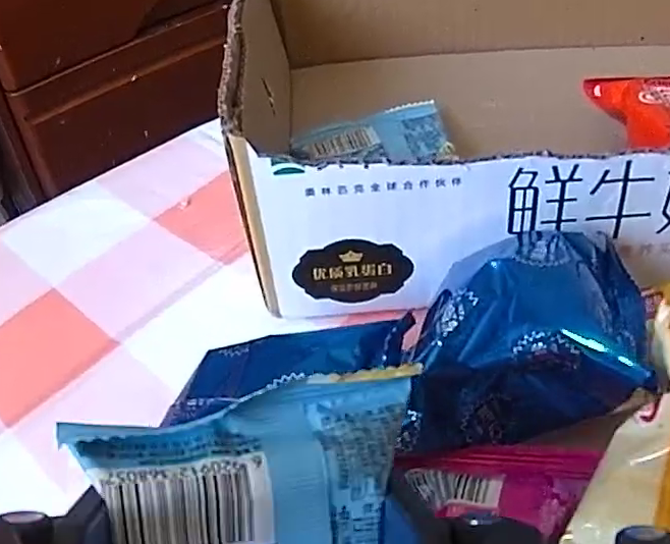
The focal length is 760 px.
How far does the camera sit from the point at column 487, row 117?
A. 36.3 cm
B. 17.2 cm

A.

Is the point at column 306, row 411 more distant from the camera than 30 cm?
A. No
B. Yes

A.

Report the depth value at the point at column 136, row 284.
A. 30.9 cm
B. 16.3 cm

A.

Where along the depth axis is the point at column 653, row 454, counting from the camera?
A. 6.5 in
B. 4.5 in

A.

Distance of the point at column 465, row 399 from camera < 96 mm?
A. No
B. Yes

A.

